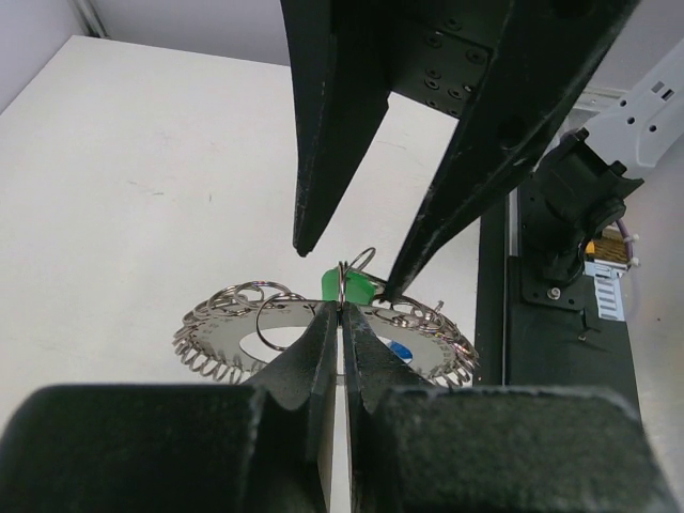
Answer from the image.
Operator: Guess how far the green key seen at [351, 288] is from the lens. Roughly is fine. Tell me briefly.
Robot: The green key seen at [351, 288] sits 18 centimeters from the camera.
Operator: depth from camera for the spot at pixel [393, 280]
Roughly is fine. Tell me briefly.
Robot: Seen from the camera, the spot at pixel [393, 280] lies at a depth of 16 centimeters.
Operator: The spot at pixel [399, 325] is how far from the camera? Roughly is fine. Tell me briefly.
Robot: The spot at pixel [399, 325] appears at a camera distance of 19 centimeters.
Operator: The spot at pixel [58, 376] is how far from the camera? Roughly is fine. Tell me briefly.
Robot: The spot at pixel [58, 376] lies at roughly 42 centimeters from the camera.
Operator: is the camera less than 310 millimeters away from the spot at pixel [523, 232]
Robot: no
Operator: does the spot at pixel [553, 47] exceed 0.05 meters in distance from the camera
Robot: yes
